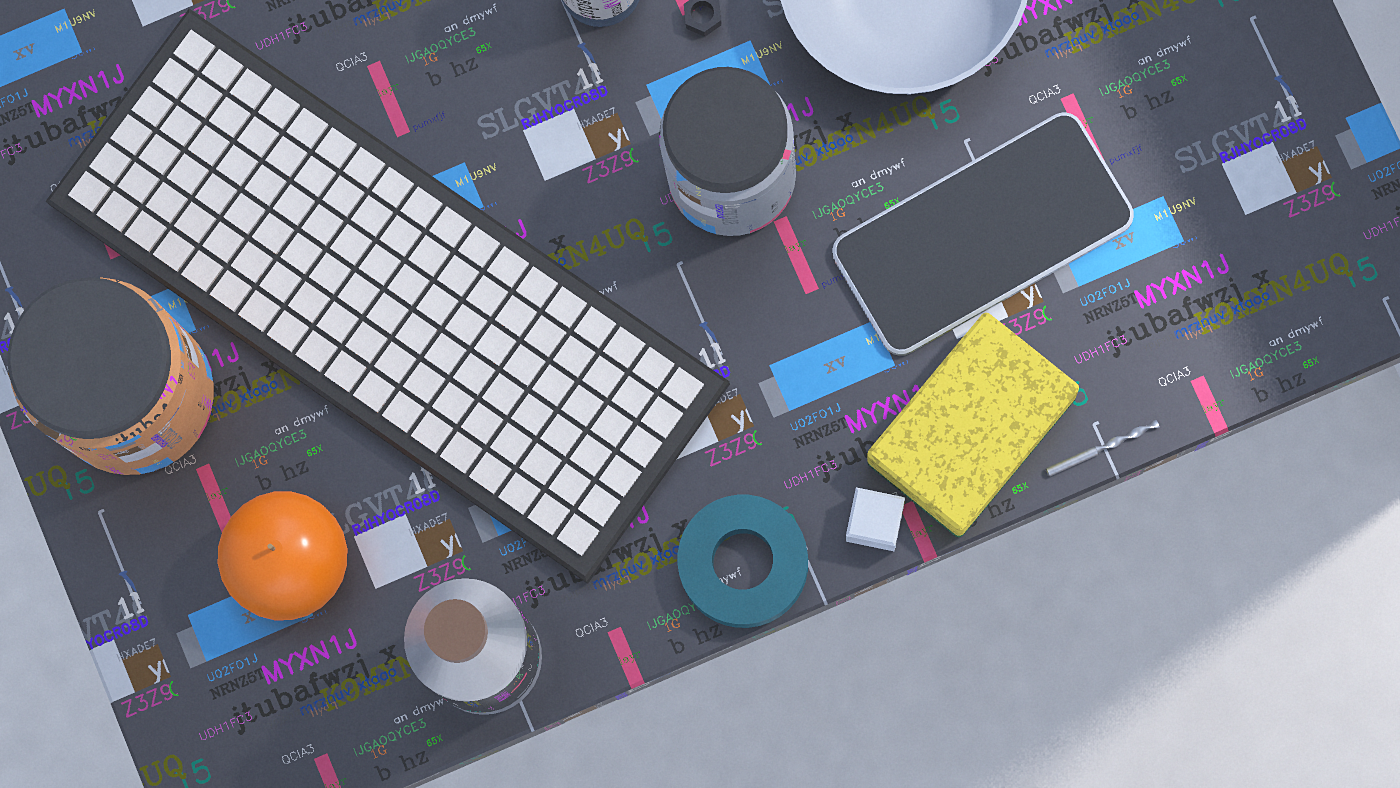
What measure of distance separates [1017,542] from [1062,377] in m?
0.73

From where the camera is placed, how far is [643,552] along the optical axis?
189.0 centimetres

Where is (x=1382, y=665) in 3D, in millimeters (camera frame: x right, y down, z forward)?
(488, 194, 2558)

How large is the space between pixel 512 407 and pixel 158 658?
22.9 cm

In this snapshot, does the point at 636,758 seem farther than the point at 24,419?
Yes

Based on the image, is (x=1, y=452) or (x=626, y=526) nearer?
(x=626, y=526)

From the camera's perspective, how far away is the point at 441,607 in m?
1.74

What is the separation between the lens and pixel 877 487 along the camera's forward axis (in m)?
1.89

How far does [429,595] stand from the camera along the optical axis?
5.854ft

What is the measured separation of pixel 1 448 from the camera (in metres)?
2.63

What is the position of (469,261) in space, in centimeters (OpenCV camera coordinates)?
(-12.3, -7.1, 190.5)

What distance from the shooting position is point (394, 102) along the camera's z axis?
1936 mm

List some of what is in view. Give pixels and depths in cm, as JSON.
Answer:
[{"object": "bottle", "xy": [473, 646], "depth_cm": 174.0}, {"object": "keyboard", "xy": [389, 295], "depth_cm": 190.4}]

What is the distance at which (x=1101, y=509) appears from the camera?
2585mm

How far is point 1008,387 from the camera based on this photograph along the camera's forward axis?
186.3 cm

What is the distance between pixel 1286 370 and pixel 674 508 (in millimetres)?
331

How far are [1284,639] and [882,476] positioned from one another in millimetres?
761
